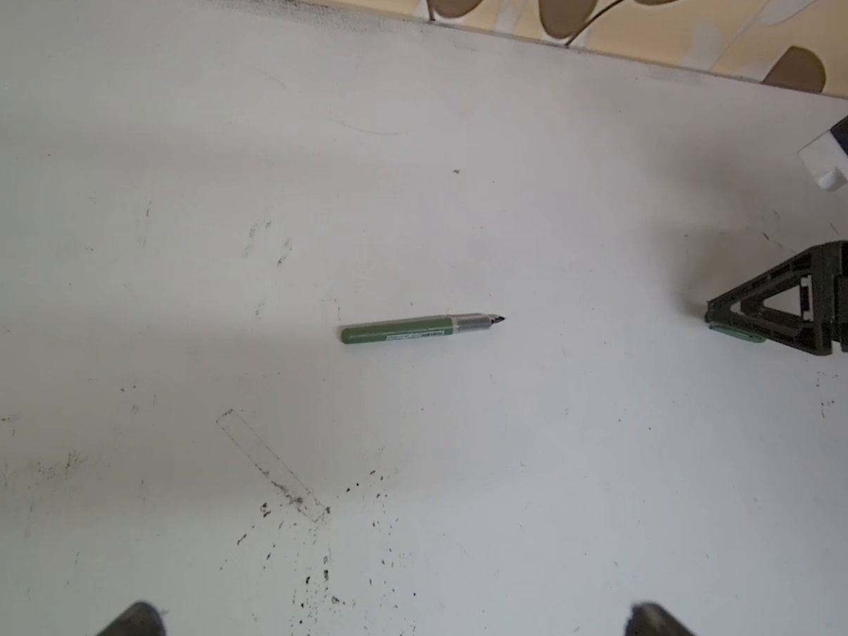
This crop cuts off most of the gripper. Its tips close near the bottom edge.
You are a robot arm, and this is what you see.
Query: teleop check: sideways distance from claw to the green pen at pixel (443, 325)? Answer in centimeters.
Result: 3.7 centimeters to the right
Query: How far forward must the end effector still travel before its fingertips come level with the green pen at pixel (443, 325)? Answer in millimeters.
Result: 251 millimeters
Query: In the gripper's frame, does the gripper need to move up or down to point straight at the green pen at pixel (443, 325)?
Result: down
